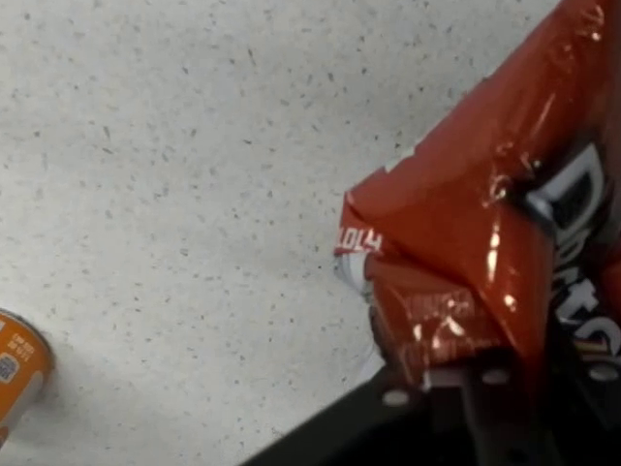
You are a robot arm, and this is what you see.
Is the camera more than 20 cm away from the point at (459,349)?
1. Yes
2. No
2
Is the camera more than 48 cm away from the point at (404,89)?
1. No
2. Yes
1
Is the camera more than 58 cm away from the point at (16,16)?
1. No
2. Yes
1
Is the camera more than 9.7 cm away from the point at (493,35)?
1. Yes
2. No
1
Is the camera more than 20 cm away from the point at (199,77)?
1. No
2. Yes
2
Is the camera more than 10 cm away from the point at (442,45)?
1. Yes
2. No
1
